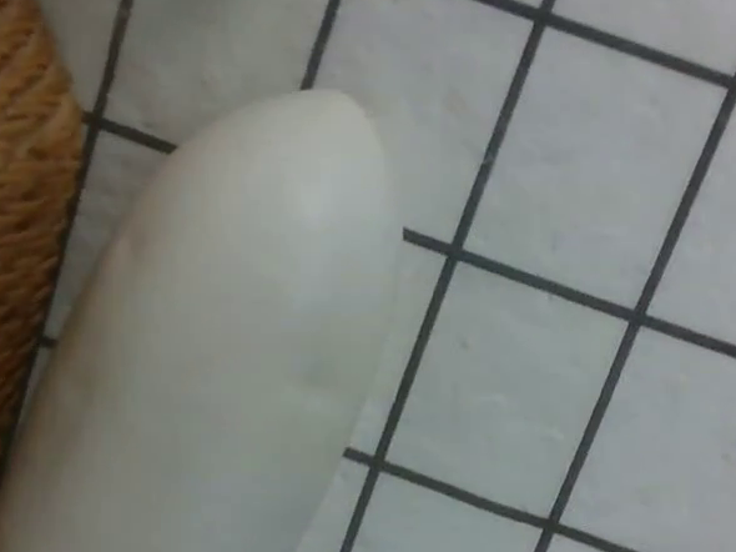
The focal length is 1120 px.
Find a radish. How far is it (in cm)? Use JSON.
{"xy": [203, 409], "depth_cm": 19.4}
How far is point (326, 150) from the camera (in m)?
0.199
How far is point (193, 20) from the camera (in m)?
0.218
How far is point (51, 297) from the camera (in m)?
0.229
